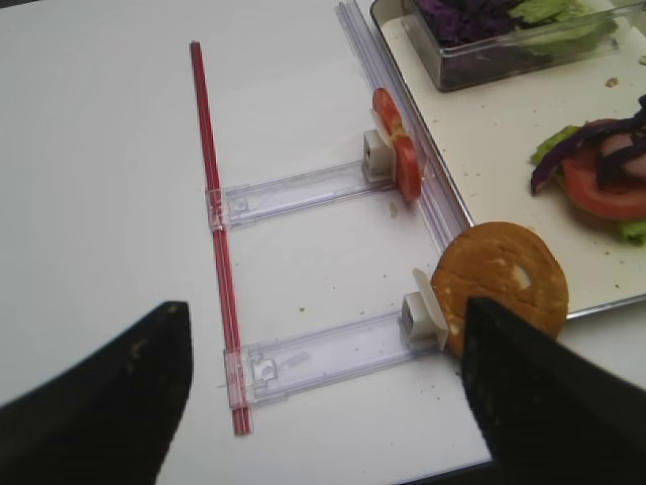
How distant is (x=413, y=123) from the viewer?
17.22 inches

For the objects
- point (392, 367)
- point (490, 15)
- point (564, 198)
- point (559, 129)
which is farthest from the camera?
point (490, 15)

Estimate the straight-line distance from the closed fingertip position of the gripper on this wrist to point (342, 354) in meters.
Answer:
0.221

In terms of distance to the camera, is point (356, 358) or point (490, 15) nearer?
point (356, 358)

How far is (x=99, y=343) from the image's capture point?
13.92 inches

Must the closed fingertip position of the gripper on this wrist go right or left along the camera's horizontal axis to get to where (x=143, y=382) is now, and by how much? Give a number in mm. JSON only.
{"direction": "left", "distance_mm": 35}

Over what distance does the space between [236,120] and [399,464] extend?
318 mm

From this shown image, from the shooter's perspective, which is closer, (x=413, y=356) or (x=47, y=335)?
(x=413, y=356)

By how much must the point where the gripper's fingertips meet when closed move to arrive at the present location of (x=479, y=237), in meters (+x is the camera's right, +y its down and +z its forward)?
(0.097, -0.016, 0.192)

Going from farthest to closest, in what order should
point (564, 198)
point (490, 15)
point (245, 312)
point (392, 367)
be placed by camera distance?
point (490, 15), point (564, 198), point (245, 312), point (392, 367)

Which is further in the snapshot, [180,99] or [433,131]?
[180,99]

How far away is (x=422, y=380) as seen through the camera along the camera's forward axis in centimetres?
31.9

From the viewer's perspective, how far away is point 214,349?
34.3 centimetres

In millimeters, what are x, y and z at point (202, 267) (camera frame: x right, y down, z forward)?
(-94, 37, 380)

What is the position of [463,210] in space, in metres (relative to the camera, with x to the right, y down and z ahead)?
(0.104, -0.006, 0.368)

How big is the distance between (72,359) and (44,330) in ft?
0.113

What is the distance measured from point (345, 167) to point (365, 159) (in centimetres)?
2.9

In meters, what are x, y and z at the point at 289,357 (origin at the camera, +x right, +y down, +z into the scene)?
(-0.024, 0.094, 0.335)

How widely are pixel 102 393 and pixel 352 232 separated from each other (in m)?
0.313

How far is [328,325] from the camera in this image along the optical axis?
1.132ft

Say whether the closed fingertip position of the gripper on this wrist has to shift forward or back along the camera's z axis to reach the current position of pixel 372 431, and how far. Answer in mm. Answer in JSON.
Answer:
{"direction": "forward", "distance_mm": 184}

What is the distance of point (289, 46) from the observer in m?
0.518

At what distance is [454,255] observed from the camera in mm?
323

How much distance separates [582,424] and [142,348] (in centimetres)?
7.4

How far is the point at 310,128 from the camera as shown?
0.451m

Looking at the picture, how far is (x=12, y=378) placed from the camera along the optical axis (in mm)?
345

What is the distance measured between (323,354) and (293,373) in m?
0.024
